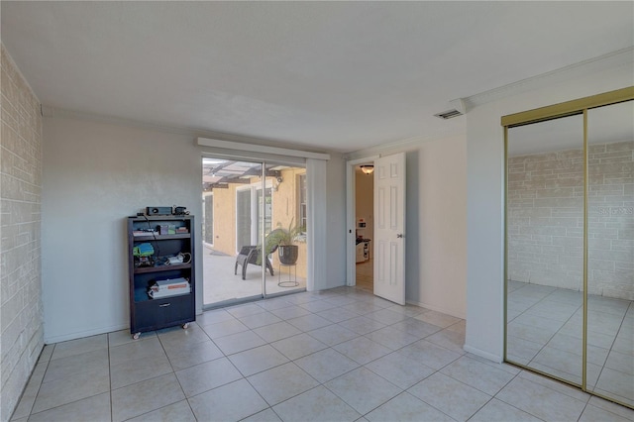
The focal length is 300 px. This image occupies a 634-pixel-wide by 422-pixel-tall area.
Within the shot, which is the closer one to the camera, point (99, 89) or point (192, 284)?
point (99, 89)

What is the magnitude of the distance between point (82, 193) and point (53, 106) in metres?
0.88

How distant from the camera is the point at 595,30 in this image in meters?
1.72

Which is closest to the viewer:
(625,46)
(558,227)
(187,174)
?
(625,46)

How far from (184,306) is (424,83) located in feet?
10.9

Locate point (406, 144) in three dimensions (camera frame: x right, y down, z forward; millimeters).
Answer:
(1304, -972, 4332)

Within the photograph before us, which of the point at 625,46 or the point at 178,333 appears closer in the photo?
the point at 625,46

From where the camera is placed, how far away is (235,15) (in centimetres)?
156

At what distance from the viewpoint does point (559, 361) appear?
2445 mm

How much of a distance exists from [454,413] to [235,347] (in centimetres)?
199

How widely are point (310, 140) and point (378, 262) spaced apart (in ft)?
7.02

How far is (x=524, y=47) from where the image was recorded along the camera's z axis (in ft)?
6.18

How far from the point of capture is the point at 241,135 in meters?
4.06

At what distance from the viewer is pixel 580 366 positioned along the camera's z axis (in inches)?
91.0

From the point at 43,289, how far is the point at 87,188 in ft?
3.55

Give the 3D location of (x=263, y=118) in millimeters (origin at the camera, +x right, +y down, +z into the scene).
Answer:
(-598, -1026, 3299)

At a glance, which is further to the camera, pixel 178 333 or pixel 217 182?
pixel 217 182

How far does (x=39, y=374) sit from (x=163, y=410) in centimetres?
131

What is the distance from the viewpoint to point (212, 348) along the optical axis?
9.67ft

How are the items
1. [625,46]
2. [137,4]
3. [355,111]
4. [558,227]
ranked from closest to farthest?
1. [137,4]
2. [625,46]
3. [558,227]
4. [355,111]

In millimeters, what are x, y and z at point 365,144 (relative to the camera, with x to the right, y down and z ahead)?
(740, -1029, 4586)

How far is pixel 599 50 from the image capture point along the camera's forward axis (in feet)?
6.33

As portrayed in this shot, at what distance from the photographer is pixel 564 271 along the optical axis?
249 centimetres
